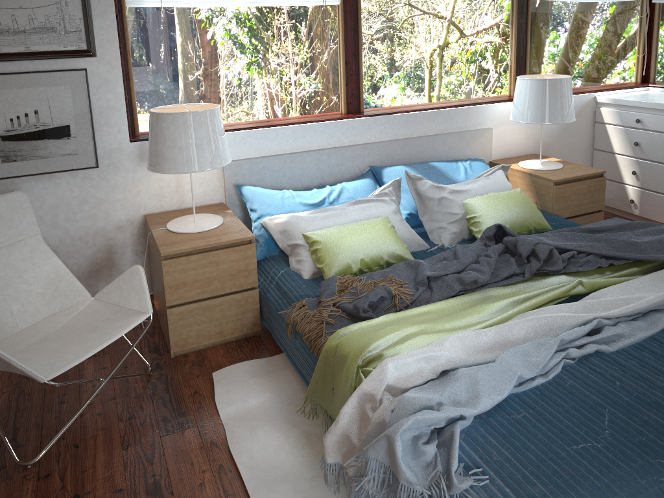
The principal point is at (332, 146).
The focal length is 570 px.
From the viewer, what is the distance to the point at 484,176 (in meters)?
3.44

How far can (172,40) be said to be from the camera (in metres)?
3.08

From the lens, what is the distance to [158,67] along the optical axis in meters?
3.08

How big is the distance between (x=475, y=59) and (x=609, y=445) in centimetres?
279

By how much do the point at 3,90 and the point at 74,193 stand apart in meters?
0.60

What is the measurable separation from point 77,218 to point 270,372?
129 centimetres

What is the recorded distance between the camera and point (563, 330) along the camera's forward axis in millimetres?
2026

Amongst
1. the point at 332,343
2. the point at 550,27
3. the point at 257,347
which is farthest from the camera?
the point at 550,27

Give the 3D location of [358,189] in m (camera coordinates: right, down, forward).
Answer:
(0.15, 0.25, 3.26)

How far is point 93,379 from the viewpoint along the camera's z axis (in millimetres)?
2094

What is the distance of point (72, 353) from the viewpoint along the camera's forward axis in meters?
2.08

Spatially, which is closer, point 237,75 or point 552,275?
point 552,275

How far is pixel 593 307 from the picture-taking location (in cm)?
220

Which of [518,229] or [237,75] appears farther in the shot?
[237,75]

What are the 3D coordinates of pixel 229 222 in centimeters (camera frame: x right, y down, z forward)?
(-52, 38, 285)

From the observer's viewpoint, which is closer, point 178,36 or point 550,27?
point 178,36

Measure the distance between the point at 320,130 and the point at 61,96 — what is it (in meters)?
1.40

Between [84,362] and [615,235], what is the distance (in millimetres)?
2527

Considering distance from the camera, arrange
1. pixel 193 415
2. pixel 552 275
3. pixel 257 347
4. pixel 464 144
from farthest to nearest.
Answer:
pixel 464 144 → pixel 257 347 → pixel 552 275 → pixel 193 415

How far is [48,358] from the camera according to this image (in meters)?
2.06

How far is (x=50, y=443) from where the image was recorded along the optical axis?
2.00 m

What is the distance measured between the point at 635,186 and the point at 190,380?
3323 millimetres

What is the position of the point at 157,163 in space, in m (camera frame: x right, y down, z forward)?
(-0.80, 0.08, 2.61)
